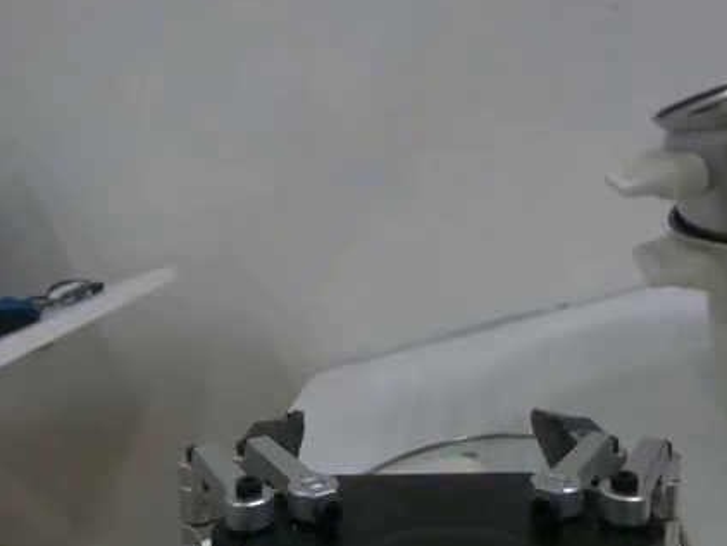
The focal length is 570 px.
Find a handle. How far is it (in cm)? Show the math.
Location: (665, 173)
Edge pixels: (616, 171), (707, 176)
Apparent span = sqrt((707 - 616)^2 + (176 - 171)^2) = 91 px
Real span: about 5.6 cm
Distance from the camera = focal length * real span / apparent span = 570 * 5.6 / 91 = 35.1 cm
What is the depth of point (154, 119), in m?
0.754
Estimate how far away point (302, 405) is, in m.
0.704
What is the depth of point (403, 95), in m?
0.691
